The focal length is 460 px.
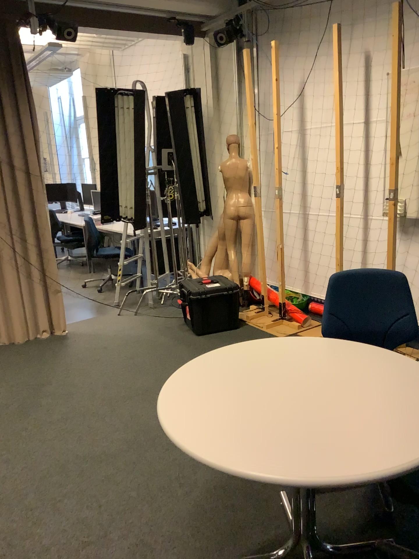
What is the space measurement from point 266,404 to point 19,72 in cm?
376

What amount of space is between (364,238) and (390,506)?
2.51 meters

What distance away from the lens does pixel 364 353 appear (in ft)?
6.01

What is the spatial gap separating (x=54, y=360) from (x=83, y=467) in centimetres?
153

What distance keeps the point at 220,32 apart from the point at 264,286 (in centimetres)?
243

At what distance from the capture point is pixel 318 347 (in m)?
1.94

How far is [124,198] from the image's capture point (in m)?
4.80

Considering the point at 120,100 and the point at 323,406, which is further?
the point at 120,100

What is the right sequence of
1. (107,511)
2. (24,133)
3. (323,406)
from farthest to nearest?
1. (24,133)
2. (107,511)
3. (323,406)

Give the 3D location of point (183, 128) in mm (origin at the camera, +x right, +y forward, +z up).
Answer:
(-255, 4672, 1455)

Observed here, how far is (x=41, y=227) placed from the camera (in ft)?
13.8

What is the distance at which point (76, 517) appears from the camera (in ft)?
6.76

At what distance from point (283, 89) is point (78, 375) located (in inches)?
120

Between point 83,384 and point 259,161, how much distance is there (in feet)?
7.69

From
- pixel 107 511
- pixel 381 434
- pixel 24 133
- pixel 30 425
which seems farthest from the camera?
pixel 24 133

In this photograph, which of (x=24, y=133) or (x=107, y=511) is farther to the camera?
(x=24, y=133)

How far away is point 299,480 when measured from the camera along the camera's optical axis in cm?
113

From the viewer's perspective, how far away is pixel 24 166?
406cm

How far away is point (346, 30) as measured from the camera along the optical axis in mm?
3645

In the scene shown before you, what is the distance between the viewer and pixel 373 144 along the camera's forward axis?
3617 millimetres

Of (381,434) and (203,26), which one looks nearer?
(381,434)

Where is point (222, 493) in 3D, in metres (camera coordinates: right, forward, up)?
(0.06, 2.13, -1.01)

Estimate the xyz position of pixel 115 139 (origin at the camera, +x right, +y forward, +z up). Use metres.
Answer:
(-0.92, 4.59, 1.32)
